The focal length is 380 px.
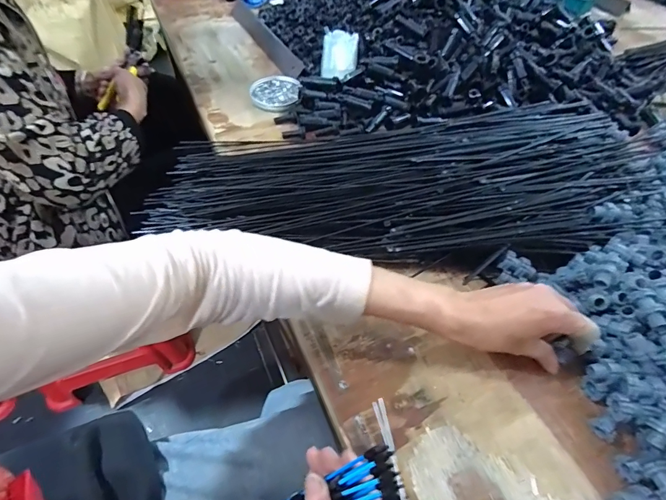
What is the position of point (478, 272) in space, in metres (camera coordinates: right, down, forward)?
(0.168, 0.027, 0.439)

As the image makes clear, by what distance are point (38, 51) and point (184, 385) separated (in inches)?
33.60

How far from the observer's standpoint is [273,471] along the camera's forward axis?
0.38 metres

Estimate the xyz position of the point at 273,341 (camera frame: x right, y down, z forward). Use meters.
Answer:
(-0.181, 0.280, 1.145)

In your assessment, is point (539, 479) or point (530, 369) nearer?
point (539, 479)

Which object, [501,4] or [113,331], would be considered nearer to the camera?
[113,331]

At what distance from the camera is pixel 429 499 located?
1.038 ft

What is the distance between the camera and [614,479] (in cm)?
33.1

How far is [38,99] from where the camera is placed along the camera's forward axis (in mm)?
495

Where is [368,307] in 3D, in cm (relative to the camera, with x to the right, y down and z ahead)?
(3.1, 5.1, 33.2)

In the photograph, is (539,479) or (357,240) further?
(357,240)

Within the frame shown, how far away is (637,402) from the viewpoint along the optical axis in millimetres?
337

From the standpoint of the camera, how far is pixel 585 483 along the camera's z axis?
330mm

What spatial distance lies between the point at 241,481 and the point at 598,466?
334mm

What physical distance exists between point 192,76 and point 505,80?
0.54m

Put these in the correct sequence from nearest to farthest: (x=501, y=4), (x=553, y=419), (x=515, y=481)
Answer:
(x=515, y=481) < (x=553, y=419) < (x=501, y=4)

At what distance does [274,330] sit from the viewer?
115.9 centimetres

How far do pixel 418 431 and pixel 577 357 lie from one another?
0.18m

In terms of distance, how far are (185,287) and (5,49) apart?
43.8 cm

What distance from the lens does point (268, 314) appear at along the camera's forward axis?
34.7 cm

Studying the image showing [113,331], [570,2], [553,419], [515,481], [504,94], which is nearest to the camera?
[113,331]

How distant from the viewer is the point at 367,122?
61.2 centimetres

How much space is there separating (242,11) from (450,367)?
856 mm
